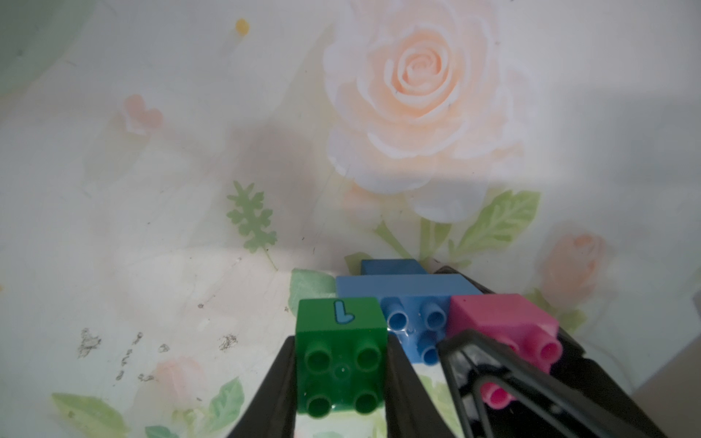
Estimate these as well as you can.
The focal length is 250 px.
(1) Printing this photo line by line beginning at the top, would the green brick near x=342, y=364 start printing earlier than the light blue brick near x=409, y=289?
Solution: No
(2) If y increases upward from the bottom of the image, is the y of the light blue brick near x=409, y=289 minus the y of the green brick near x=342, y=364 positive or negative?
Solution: Positive
